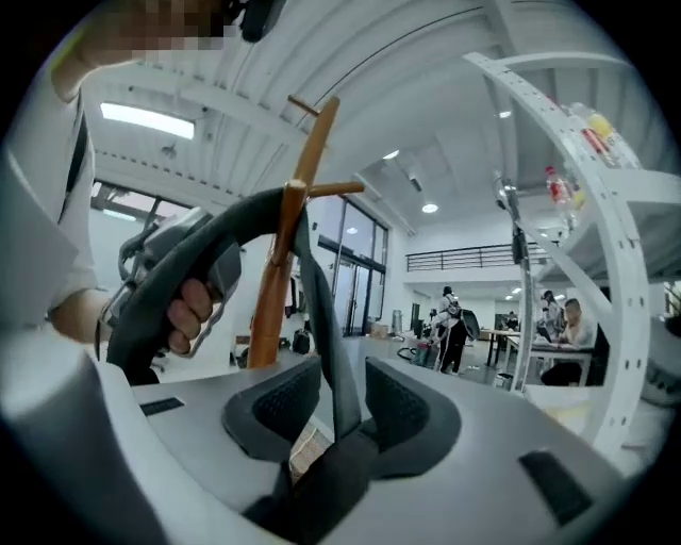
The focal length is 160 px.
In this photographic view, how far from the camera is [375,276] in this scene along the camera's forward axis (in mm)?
6438

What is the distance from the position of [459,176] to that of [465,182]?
0.386m

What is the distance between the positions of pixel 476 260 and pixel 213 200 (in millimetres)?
7902

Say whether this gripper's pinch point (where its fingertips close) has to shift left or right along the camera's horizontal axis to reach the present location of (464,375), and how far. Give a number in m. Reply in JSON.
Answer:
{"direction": "right", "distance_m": 2.344}

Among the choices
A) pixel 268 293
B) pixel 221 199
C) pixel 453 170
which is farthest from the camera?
pixel 453 170

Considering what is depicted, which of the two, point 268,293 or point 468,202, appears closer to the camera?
point 268,293

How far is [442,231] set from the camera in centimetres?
592.0

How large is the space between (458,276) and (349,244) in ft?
14.008

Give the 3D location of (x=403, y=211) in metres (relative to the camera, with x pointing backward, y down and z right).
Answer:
(-6.030, -2.617, 2.583)

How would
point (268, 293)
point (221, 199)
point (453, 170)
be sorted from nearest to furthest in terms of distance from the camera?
1. point (268, 293)
2. point (221, 199)
3. point (453, 170)

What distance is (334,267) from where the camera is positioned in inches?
200.12

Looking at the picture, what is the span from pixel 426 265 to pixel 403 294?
155.9 cm

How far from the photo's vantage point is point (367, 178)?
472.3 cm

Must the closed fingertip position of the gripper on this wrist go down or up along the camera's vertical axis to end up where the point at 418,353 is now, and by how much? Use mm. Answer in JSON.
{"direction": "down", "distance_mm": 1594}

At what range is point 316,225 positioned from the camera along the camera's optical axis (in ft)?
13.519

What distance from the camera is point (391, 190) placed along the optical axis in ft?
16.603

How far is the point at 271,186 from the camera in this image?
7.610 ft

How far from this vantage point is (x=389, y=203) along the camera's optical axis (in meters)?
5.585

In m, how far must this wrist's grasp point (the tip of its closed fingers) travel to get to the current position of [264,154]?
2.492

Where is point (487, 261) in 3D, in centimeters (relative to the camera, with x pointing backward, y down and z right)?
(-461.4, -52.8, 533.6)

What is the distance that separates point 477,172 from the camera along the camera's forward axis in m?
3.621

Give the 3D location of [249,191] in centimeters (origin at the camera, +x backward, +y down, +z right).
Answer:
(-247.9, -152.1, -161.9)

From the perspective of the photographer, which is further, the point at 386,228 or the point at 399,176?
the point at 386,228

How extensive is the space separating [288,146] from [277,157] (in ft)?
0.883

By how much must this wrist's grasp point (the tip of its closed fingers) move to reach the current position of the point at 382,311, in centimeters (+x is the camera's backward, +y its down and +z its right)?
(-639.0, 142.0, 177.2)

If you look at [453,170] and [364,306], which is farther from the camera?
[364,306]

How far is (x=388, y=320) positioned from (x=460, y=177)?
5.999 metres
